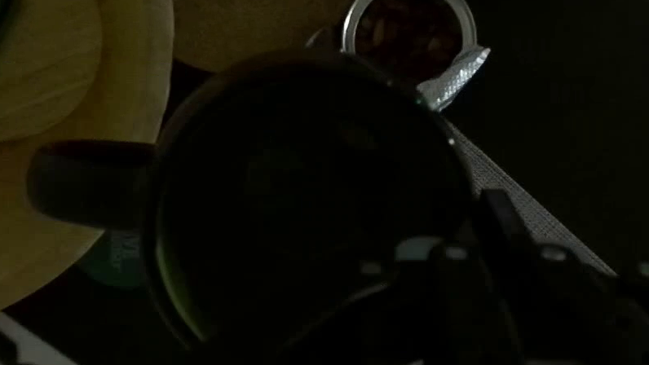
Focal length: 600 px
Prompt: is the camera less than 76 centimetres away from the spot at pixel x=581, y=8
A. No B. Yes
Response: B. Yes

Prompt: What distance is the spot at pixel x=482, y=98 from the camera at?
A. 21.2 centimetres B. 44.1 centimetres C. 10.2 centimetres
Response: B. 44.1 centimetres

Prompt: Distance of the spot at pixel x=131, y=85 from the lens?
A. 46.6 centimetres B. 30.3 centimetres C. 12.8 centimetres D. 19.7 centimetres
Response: B. 30.3 centimetres

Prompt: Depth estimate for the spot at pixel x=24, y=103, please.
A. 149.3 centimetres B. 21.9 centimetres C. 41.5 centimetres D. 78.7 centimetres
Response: C. 41.5 centimetres

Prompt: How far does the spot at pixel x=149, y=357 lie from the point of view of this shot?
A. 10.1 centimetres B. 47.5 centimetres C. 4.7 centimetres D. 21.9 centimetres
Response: B. 47.5 centimetres

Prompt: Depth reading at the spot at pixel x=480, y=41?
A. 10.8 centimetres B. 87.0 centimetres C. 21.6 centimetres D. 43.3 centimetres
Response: D. 43.3 centimetres

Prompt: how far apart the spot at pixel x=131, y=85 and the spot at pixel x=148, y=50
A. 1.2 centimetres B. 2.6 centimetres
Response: B. 2.6 centimetres

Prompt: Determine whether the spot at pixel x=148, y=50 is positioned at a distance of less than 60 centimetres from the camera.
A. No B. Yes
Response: B. Yes

